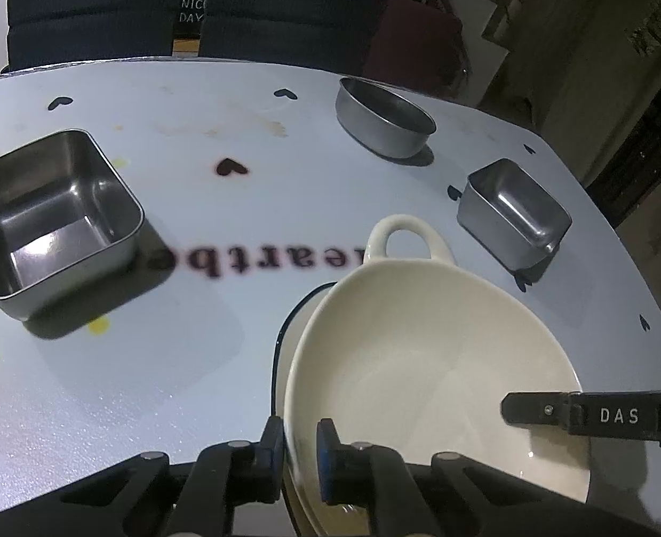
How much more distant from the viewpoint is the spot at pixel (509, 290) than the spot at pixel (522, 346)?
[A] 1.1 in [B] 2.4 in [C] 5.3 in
C
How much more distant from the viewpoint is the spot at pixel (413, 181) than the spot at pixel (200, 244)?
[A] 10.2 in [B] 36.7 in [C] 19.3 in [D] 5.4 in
D
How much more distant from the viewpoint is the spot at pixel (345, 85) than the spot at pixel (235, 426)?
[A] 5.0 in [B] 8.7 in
B
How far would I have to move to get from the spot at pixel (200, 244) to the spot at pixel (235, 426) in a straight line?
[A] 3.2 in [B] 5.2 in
B
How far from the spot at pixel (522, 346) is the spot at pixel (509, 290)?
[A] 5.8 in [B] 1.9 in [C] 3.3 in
A
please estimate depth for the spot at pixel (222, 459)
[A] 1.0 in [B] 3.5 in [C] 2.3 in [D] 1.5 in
B
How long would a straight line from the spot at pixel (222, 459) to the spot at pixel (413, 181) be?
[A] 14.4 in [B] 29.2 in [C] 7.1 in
A
